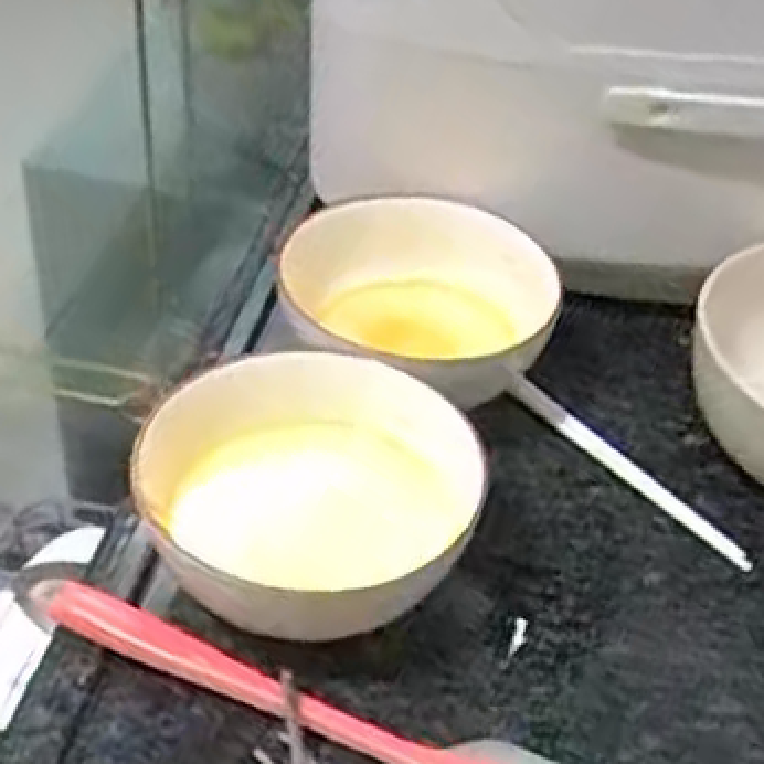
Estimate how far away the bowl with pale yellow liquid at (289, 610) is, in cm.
57.9
